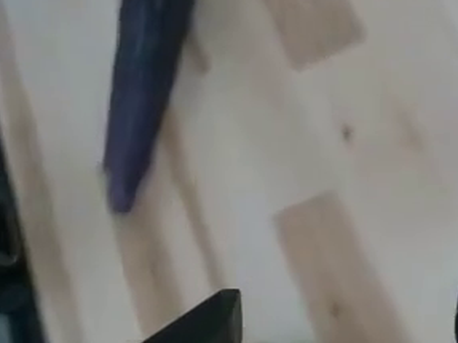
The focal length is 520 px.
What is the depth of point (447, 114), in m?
0.275
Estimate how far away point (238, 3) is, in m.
0.320
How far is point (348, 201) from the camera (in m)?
0.274
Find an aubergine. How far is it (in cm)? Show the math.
Location: (157, 5)
Edges: (114, 66), (174, 78)
Size in pixels = sqrt((174 - 114)**2 + (78 - 66)**2) = 61 px
Physical size ~ 3.3 cm
Depth = focal length * physical size / size in pixels = 520 * 3.3 / 61 = 28.1 cm
